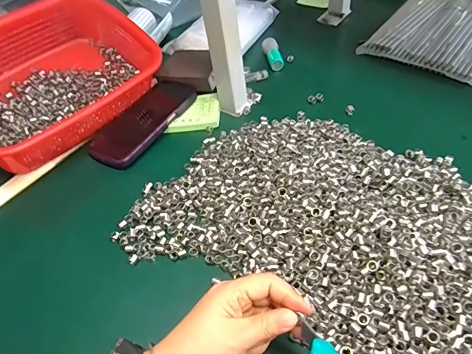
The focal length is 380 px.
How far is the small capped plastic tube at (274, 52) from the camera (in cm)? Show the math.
Edges: (266, 38), (280, 70)
Actual size ~ 5.8 cm
Size in the image = sqrt((280 - 266)**2 + (70 - 38)**2) = 35 px
Depth = focal length * actual size / size in the image = 380 * 5.8 / 35 = 63.0 cm
